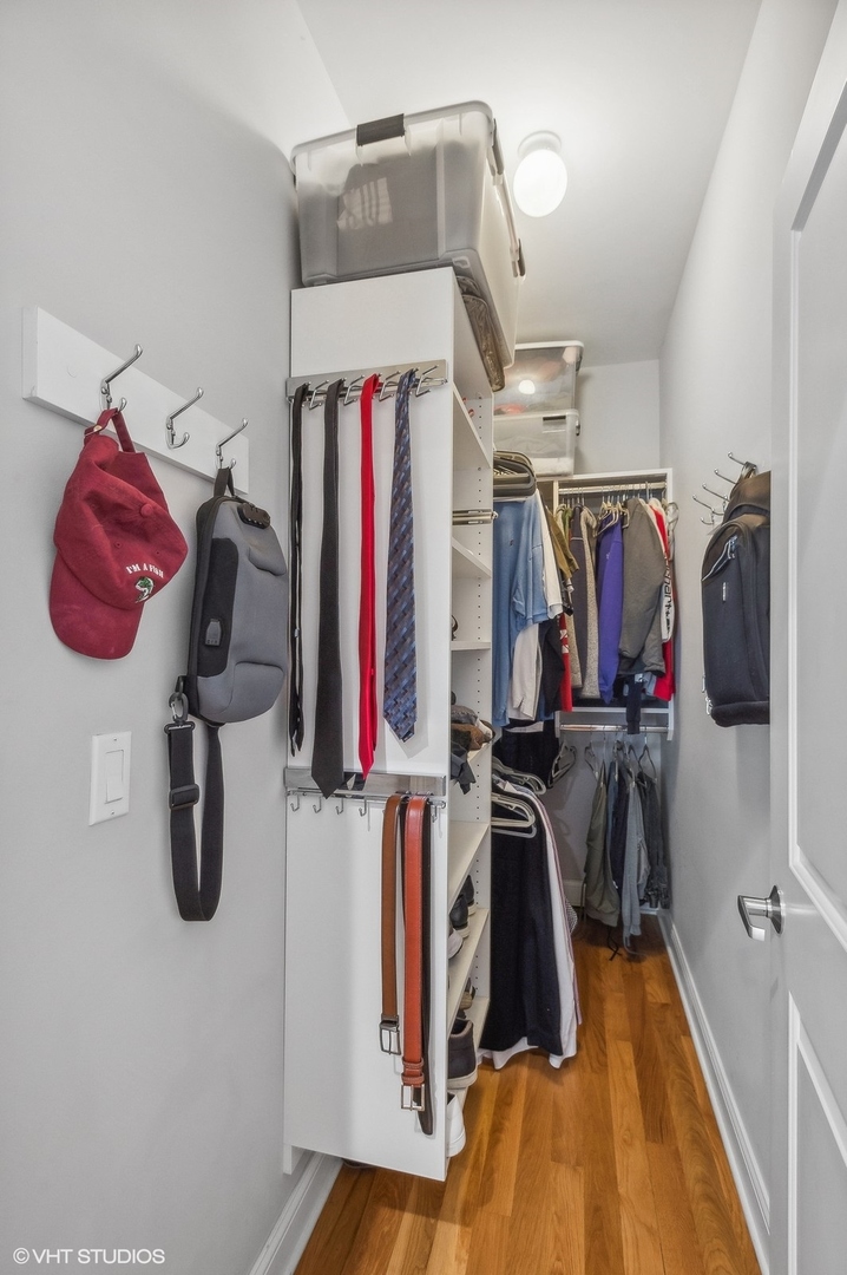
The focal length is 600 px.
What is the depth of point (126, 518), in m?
0.703
